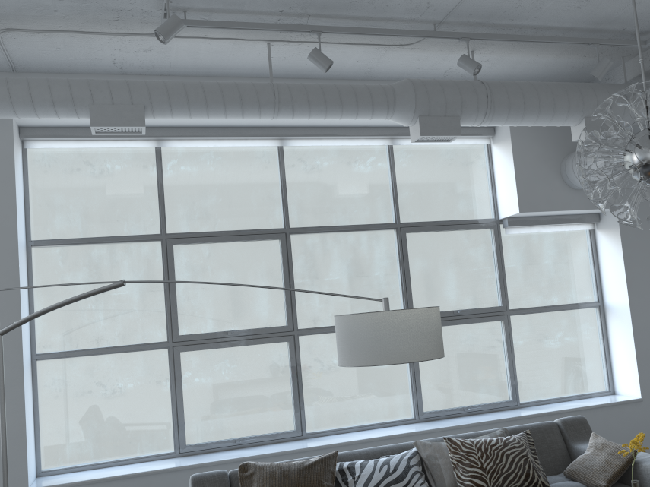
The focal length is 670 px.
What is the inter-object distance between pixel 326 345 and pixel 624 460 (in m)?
18.8

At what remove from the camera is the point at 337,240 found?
2290 cm

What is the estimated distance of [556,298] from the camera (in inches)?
1013

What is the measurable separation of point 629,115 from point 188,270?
15.8 m

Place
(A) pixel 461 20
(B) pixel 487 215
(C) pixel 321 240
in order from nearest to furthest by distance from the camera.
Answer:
(A) pixel 461 20 < (C) pixel 321 240 < (B) pixel 487 215

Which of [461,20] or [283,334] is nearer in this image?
[461,20]

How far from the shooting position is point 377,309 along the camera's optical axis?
2350 cm

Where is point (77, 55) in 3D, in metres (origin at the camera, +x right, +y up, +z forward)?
(-1.53, 1.17, 4.27)

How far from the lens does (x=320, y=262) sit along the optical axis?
23.0m

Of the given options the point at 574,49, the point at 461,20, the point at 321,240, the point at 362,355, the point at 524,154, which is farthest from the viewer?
the point at 321,240

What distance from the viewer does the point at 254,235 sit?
5.06 meters

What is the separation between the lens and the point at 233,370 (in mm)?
19849

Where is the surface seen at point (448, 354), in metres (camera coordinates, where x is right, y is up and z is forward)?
(4.55, -4.10, 24.72)

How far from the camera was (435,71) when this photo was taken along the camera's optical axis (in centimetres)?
503

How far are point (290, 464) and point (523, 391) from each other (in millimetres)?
23638

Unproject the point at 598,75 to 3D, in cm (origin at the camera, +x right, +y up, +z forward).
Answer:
(183, 113, 447)

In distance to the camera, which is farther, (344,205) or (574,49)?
(344,205)

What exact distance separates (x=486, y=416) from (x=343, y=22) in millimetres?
3116

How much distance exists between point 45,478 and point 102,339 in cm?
1298

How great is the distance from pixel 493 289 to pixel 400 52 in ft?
72.9

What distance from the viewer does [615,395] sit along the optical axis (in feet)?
18.5

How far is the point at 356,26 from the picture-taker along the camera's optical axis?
4162 mm
